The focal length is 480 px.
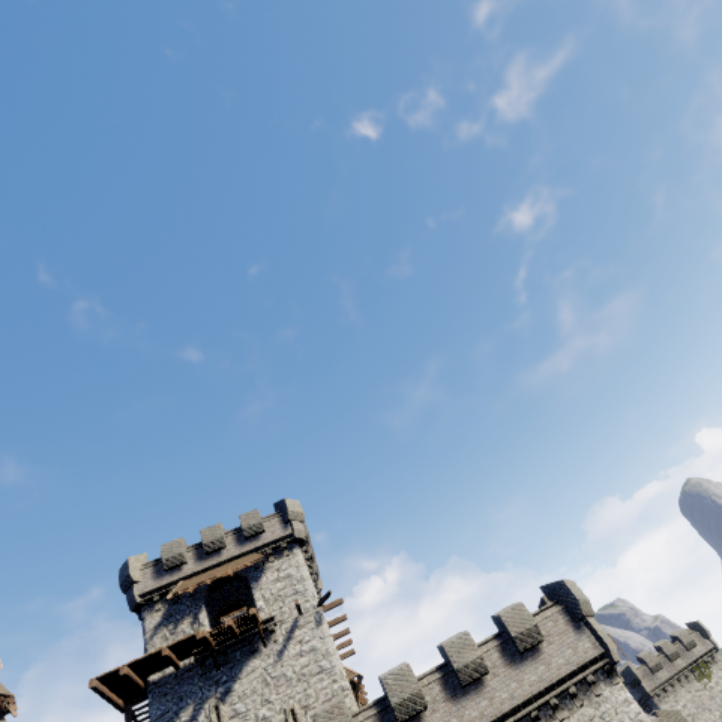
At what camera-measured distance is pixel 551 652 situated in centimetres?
1958

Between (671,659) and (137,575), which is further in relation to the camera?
(671,659)

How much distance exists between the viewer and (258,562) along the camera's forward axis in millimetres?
31054

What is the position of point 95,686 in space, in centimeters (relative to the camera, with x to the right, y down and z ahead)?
(-1323, 1706, 2415)

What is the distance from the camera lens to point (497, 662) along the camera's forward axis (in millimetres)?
19513

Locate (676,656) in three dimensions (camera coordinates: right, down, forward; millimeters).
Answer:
(33357, 32394, 44678)

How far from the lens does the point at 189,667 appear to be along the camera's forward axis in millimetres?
26252

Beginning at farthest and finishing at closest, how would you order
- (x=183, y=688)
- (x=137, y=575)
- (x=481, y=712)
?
(x=137, y=575) → (x=183, y=688) → (x=481, y=712)

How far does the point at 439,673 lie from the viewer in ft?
63.9

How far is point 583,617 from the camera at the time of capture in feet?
67.1

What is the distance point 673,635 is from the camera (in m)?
46.7

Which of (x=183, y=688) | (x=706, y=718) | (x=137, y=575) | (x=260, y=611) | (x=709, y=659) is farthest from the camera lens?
(x=709, y=659)

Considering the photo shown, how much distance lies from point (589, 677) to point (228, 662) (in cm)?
1899

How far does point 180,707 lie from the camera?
24.7m

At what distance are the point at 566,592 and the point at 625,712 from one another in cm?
508

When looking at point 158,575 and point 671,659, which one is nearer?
point 158,575

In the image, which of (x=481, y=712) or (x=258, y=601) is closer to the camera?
(x=481, y=712)

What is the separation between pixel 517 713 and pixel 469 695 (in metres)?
2.05

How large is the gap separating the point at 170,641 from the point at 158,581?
390 cm

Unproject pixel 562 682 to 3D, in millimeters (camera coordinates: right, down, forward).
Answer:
(8700, 14332, 18625)

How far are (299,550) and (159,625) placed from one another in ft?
29.3

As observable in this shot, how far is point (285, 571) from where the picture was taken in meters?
30.3

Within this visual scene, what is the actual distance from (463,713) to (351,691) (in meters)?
8.67
